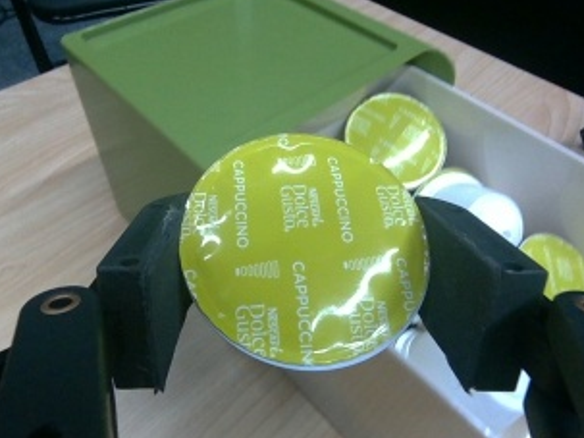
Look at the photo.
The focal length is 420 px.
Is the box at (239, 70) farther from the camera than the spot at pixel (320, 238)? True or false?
True
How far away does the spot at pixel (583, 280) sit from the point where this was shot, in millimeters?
204 mm
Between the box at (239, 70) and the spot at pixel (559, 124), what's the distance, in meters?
0.338 m
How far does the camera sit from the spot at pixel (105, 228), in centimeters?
27.9 cm
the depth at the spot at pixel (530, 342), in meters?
0.077 m
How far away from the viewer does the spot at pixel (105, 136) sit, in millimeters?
215 mm
